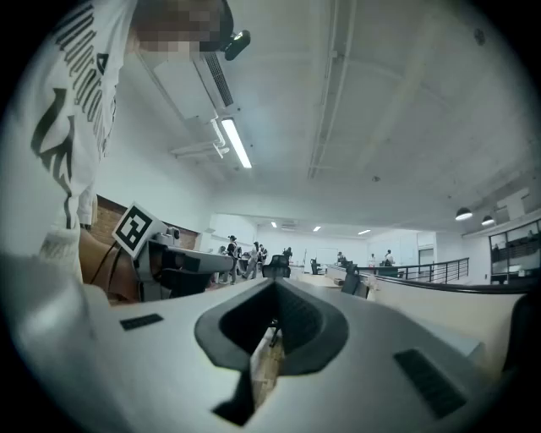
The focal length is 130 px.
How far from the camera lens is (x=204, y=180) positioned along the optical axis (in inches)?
129.49

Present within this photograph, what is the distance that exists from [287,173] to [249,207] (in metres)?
1.465

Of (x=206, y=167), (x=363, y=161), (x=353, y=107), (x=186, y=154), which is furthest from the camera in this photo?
(x=206, y=167)

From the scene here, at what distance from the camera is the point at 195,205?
304.4 cm

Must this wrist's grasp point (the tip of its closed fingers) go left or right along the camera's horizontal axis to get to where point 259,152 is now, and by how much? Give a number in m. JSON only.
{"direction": "left", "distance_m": 0.385}

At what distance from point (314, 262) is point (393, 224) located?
8.735ft

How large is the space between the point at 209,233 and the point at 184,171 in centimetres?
189.6

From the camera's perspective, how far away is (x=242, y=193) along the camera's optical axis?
3690 millimetres

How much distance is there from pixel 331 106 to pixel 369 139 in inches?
47.76

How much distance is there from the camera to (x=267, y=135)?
239.6 centimetres

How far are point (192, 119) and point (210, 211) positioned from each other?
252.5cm

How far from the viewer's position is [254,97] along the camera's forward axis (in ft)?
5.333

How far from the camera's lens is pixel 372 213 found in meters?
3.121

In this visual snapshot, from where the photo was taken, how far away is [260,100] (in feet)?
5.489

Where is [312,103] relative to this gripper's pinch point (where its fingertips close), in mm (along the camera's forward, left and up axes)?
(1515, -588, 1812)

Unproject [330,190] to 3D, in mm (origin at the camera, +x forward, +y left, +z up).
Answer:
(3425, -1538, 634)

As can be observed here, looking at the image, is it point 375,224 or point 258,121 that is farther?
point 375,224

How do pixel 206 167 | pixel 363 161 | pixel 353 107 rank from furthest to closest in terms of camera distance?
1. pixel 206 167
2. pixel 363 161
3. pixel 353 107

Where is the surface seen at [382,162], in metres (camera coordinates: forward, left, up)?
(2.587, -2.756, 1.300)

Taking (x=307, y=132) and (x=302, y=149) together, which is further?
(x=302, y=149)

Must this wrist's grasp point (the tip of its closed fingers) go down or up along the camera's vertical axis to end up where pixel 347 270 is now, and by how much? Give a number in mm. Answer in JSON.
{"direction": "down", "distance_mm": 809}

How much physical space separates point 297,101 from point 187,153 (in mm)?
2385

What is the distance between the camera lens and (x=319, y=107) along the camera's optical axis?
1.668 m

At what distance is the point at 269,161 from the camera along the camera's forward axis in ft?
10.326

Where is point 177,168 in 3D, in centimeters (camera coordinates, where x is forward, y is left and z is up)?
(238.0, 224.0, 100.9)

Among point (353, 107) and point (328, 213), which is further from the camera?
point (328, 213)

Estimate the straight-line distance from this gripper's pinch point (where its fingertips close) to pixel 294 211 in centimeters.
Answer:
329.4
